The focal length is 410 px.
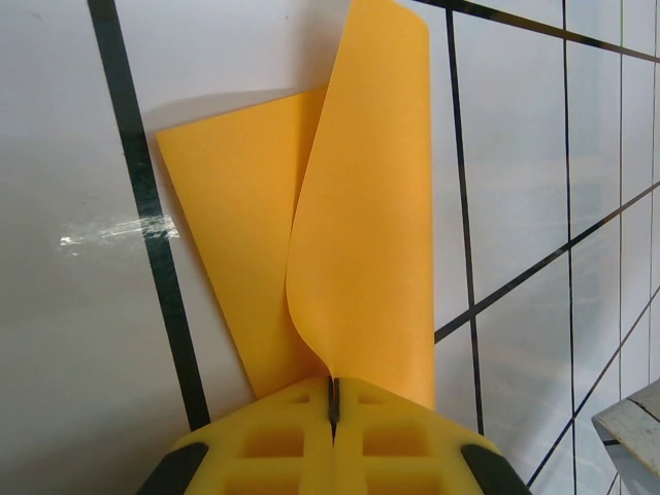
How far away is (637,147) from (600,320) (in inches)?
5.32

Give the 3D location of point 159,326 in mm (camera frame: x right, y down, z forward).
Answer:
(-29, 13, 70)

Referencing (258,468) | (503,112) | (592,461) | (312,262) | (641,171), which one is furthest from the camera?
(641,171)

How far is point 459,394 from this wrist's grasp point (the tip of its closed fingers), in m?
0.066

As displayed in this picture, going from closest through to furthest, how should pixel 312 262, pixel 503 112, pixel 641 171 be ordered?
1. pixel 312 262
2. pixel 503 112
3. pixel 641 171

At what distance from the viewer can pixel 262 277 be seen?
8.2 centimetres

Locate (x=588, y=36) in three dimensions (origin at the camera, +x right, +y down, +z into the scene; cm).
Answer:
(13.4, -11.0, 20.8)

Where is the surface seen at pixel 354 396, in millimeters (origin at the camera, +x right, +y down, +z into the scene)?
(5, 29, 81)

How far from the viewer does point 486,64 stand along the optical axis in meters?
0.140

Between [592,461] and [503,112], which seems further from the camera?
[592,461]

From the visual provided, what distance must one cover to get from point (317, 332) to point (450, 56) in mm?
95

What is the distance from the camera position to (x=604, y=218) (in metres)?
0.247

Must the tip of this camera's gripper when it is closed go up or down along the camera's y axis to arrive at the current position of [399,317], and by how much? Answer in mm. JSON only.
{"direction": "up", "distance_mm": 19}

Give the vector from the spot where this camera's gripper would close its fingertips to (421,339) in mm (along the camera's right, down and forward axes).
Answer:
(21, -12, 5)

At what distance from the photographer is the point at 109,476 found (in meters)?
0.066

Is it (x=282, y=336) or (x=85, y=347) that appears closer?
(x=85, y=347)

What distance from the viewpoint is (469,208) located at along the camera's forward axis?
137mm

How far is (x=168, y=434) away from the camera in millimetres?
72

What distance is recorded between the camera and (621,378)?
0.299 m

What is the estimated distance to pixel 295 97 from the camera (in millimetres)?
85

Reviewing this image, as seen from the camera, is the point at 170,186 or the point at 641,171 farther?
the point at 641,171

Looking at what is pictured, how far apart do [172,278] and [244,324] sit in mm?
17

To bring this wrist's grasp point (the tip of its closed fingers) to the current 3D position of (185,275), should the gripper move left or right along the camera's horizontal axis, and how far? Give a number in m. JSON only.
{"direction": "left", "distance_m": 0.027}

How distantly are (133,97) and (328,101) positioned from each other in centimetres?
3.7

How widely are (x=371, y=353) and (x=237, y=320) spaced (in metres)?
0.032

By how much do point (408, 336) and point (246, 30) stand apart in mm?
74

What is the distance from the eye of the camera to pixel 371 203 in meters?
0.087
